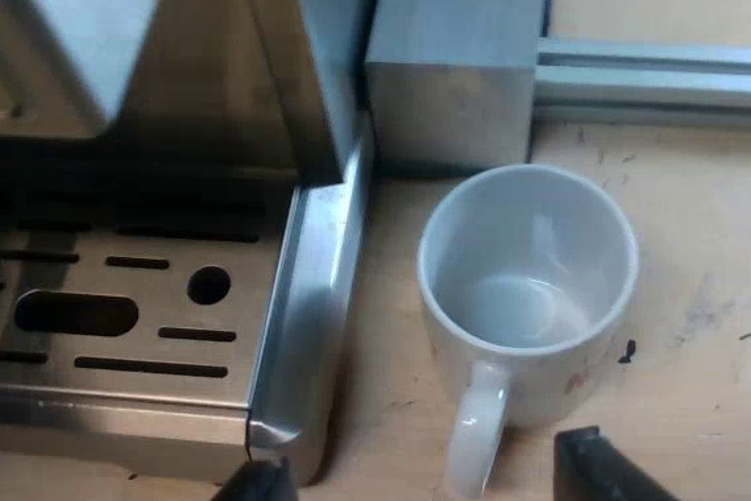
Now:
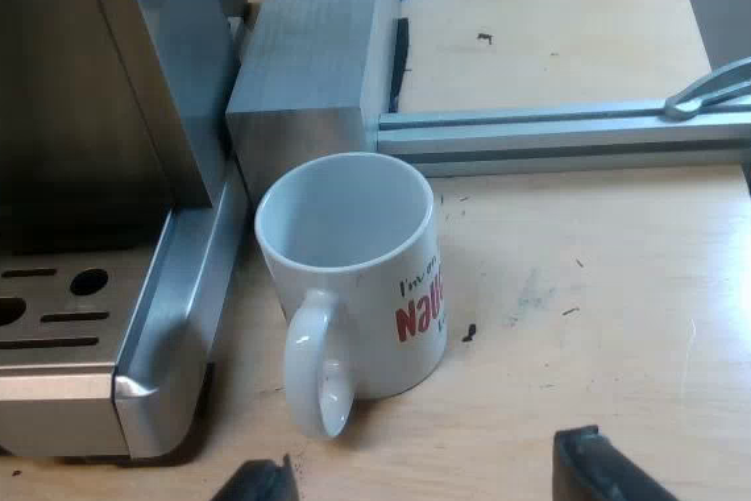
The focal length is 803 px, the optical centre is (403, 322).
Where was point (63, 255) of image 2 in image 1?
[177, 241]
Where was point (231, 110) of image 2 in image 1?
[372, 57]
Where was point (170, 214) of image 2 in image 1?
[297, 195]
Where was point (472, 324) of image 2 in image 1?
[631, 341]
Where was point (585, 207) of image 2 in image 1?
out of view
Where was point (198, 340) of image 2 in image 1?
[330, 359]
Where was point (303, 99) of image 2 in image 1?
[458, 51]
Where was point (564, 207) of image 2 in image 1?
[749, 185]
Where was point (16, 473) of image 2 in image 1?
[132, 477]
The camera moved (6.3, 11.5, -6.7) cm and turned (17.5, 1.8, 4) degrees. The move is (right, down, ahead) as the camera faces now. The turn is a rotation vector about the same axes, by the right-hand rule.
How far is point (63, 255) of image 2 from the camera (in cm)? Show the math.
Same point in image 1: (177, 241)
Lens distortion: small
Corrected for the turn = (177, 241) rotated by (-17.5, -1.8, -4) degrees = (148, 507)
Disparity in y = 507 - 255 = 252 px
Pixels from centre = 507 - 322 = 185 px
Depth = (focal length * move down - pixels from centre * move ahead) / disparity = (803 * 11.5 - 185 * (-6.7)) / 252 = (9234.5 - (-1239.5)) / 252 = 10474 / 252 = 41.6 cm
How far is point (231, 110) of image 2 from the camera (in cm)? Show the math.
Same point in image 1: (372, 57)
Lens distortion: small
Corrected for the turn = (372, 57) rotated by (-17.5, -1.8, -4) degrees = (340, 314)
Disparity in y = 314 - 110 = 204 px
Pixels from centre = 314 - 322 = -8 px
Depth = (focal length * move down - pixels from centre * move ahead) / disparity = (803 * 11.5 - (-8) * (-6.7)) / 204 = (9234.5 - 53.6) / 204 = 9180.9 / 204 = 45.0 cm
